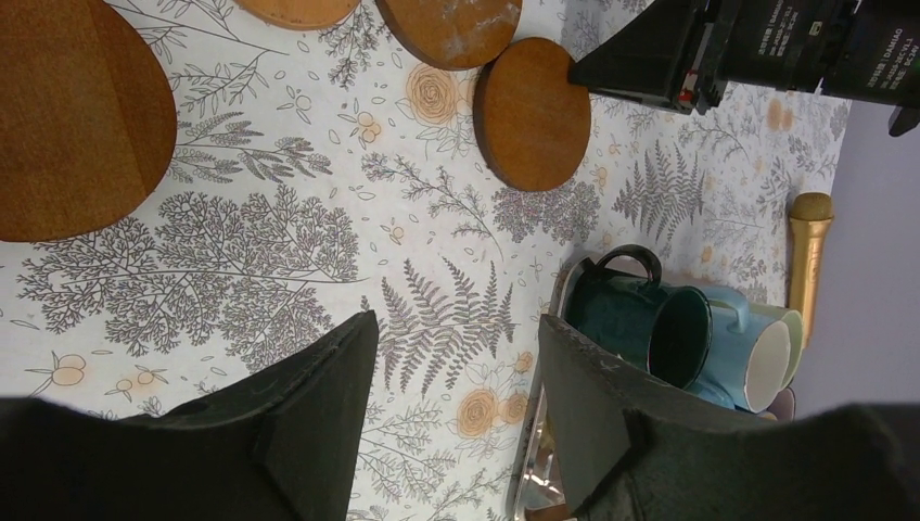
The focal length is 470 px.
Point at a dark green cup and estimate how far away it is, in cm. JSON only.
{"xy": [643, 317], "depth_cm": 34.3}
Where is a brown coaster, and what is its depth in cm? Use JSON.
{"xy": [532, 109], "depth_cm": 33.4}
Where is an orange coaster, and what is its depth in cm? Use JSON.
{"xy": [455, 33], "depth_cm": 29.0}
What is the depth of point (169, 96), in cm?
21.2
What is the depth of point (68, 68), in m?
0.191
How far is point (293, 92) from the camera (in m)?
0.252
